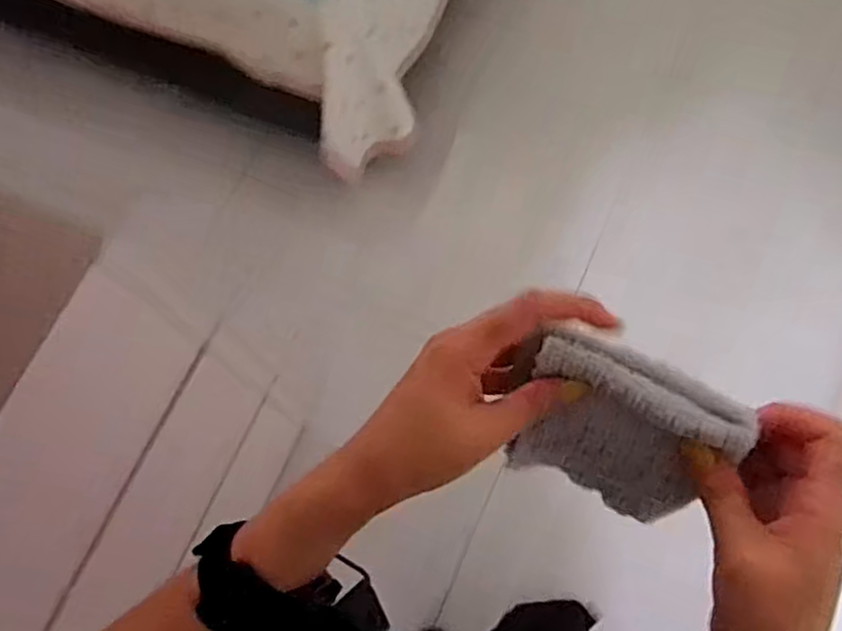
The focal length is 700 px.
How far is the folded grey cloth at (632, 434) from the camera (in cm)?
37.2
